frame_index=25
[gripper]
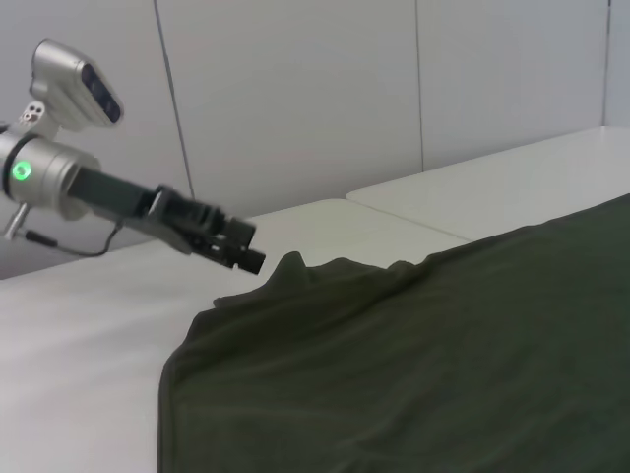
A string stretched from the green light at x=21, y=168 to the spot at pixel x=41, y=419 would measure 18.7 cm.
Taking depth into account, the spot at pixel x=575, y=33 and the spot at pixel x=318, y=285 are 78.1 cm apart.
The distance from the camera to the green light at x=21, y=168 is 46.0 cm.
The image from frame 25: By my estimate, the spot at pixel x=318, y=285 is 55.5 cm from the camera.
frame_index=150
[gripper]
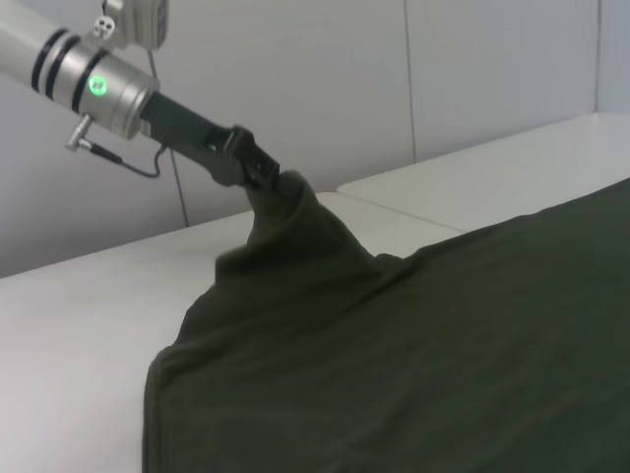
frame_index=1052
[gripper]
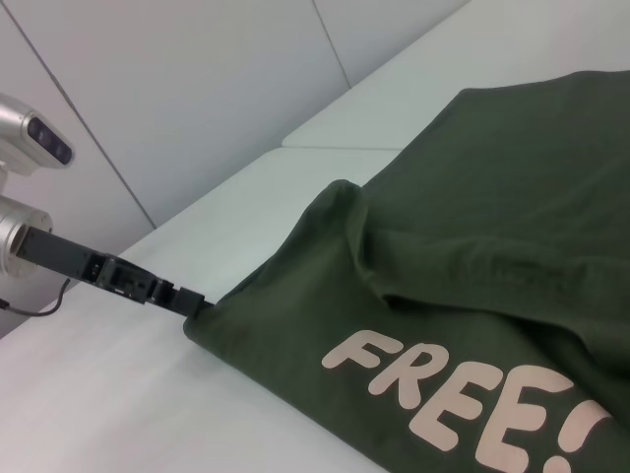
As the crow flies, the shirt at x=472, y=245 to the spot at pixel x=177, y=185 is 53.5 cm.
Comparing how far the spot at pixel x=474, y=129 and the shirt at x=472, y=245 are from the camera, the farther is the spot at pixel x=474, y=129.
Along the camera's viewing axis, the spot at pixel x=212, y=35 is 85.1 cm out.
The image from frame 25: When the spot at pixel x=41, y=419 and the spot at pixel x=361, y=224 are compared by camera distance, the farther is the spot at pixel x=361, y=224.
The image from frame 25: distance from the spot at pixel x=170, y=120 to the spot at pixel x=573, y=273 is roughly 53.6 cm
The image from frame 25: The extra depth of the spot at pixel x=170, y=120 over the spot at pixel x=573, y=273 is 25.2 cm.
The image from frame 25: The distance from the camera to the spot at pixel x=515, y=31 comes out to 100.1 cm.
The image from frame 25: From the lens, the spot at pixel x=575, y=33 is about 105.3 cm away.
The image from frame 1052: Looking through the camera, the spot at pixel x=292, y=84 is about 93.2 cm away.
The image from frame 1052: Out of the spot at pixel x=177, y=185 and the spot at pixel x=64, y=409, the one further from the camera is the spot at pixel x=177, y=185.
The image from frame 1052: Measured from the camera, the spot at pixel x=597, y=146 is 48.1 cm away.
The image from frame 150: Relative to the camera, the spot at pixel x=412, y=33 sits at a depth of 92.0 cm.
